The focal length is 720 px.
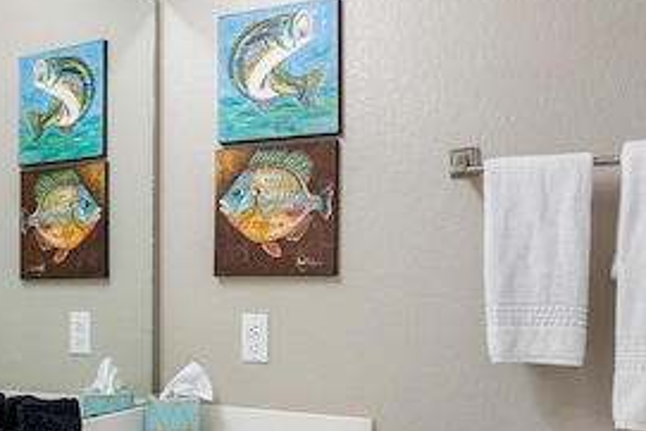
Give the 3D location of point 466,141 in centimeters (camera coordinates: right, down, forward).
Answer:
(29, -15, 156)

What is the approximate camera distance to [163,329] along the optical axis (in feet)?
5.81

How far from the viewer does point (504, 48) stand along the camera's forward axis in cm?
155

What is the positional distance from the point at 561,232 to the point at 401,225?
0.34 metres

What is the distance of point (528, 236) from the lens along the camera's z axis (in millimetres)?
1394

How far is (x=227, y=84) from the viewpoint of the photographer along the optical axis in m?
1.75

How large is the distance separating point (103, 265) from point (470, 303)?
833 mm

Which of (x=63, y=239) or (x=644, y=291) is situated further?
(x=63, y=239)

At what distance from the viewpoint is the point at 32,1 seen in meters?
1.49

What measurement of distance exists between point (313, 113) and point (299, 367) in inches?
22.7

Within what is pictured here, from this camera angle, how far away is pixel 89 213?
5.39 ft

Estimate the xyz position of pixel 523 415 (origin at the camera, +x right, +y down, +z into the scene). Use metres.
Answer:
(0.40, 0.41, 1.45)

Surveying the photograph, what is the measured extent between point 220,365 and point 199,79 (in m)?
0.70

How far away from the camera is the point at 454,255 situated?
154 centimetres

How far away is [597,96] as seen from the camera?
1.48m

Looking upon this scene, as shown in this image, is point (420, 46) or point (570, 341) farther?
point (420, 46)

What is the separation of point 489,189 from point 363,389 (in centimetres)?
51

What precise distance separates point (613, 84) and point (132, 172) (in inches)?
41.8

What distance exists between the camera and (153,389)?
5.71ft

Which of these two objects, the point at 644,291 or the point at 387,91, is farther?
the point at 387,91

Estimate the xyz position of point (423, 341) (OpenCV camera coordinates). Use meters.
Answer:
(0.21, 0.27, 1.54)
